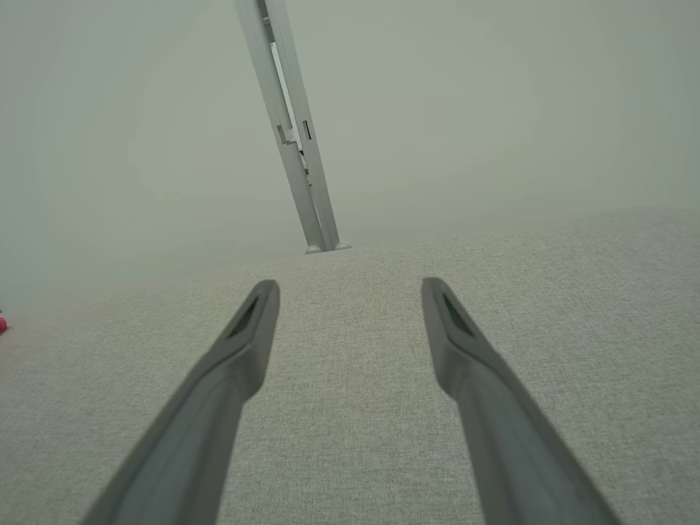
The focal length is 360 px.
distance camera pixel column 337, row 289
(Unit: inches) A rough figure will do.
about 15 inches
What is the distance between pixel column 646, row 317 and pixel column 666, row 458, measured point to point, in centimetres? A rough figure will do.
about 12 centimetres
